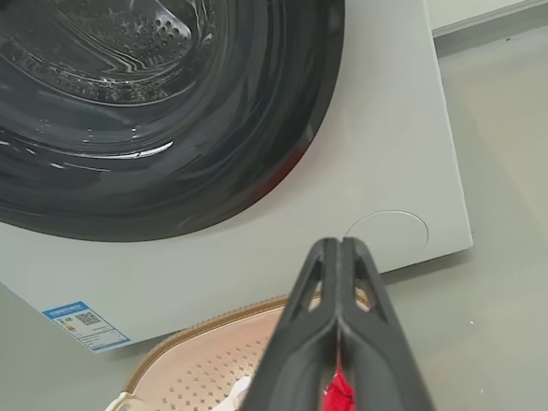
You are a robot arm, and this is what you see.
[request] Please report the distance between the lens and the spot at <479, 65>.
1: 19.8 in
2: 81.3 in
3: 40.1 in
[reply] 3
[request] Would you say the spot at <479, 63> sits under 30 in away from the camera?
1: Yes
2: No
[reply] 2
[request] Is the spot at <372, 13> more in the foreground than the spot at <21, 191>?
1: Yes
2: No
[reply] 1
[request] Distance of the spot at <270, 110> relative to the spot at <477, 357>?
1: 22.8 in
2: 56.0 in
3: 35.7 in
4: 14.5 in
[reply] 4
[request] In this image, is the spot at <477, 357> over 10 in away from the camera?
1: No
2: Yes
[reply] 2
